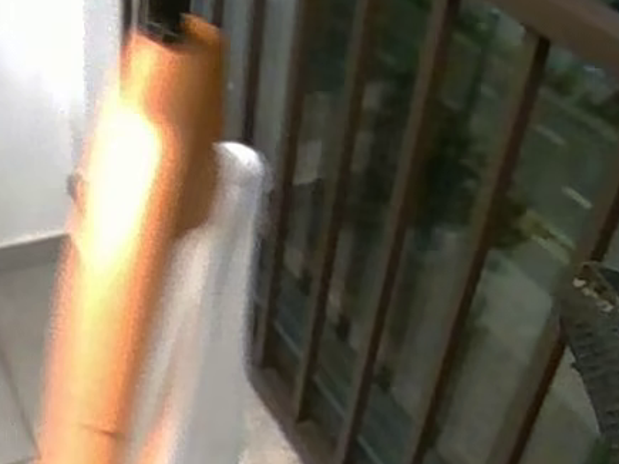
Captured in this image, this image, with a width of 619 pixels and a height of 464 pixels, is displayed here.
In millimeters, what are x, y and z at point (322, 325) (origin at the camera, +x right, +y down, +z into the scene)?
(16, 134, 1321)

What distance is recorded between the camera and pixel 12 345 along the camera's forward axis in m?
1.903

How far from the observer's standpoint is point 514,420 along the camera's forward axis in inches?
38.14

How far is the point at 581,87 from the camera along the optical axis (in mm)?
796

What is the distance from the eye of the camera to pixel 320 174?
1.215 m

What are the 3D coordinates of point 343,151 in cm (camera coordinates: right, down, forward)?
(3.7, -9.4, 113.2)

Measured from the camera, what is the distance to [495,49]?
87.5cm

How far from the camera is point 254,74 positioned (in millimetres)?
1292

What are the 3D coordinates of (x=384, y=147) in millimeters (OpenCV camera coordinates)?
(81, -92, 1071)

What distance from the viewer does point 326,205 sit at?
47.14 inches

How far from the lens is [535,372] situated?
3.005 feet

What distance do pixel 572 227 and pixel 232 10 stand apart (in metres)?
0.634

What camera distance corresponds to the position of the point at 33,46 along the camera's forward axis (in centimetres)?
187.4
